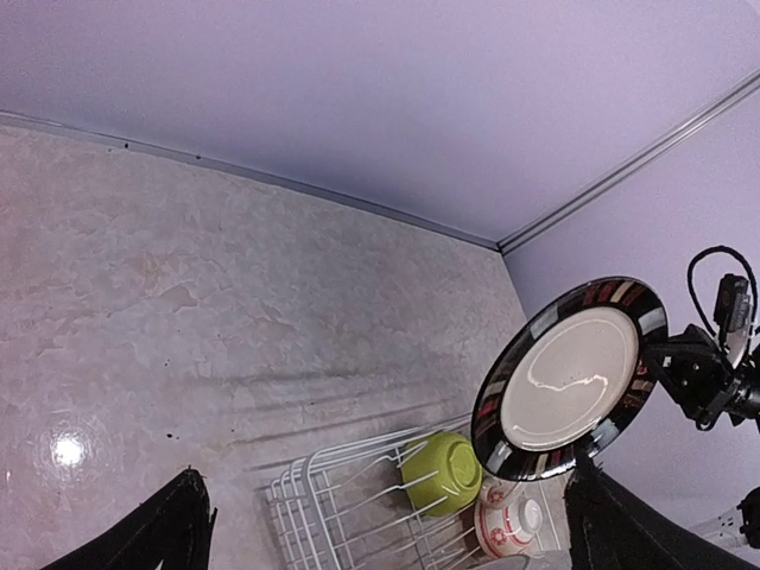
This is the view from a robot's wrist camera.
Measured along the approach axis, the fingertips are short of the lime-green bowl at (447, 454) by 25.7 cm.
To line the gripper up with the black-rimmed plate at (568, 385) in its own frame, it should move 17.2 cm to the right and 15.0 cm down.
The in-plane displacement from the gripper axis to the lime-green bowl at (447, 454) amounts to 7.6 cm to the right and 28.3 cm down.
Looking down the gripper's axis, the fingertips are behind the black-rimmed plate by 21.4 cm.
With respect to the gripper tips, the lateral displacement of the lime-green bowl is 7.6 cm to the right.
